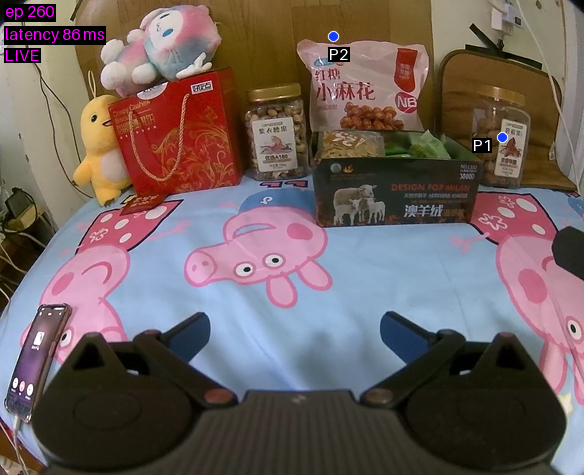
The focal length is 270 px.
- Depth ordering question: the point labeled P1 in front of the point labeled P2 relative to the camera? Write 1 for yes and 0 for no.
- 1
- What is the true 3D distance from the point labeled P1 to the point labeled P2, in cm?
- The point labeled P1 and the point labeled P2 sit about 32.9 cm from each other.
